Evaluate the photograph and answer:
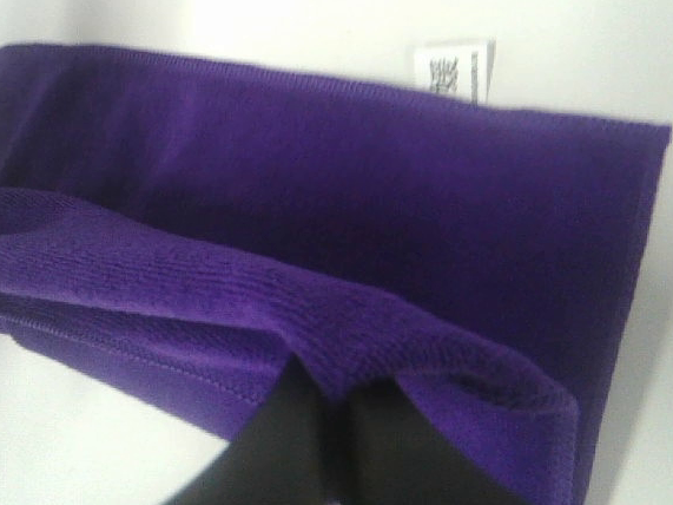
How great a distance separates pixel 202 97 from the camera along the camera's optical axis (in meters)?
0.248

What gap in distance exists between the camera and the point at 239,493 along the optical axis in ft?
0.223

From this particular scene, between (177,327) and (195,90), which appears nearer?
(177,327)

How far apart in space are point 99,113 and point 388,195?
149mm

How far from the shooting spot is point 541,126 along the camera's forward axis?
0.624 feet

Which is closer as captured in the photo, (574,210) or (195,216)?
(574,210)

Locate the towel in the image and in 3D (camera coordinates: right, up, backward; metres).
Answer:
[363, 172], at (0.010, 0.030, -0.218)

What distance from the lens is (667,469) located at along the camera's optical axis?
7.32 inches

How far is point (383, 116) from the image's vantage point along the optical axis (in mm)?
213

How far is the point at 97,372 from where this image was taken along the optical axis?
0.262 meters

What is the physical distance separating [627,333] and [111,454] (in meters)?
0.232

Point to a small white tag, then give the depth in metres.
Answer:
(455, 71), 0.202 metres

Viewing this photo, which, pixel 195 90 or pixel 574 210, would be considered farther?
pixel 195 90

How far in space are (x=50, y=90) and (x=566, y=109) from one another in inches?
9.14

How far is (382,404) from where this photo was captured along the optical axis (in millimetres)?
89

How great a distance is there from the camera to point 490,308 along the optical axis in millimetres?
200

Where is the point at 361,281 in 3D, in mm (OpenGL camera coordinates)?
(9, -11, -219)

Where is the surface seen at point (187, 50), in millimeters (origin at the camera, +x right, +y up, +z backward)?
(-65, 89, -254)

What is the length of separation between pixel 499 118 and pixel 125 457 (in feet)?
0.740
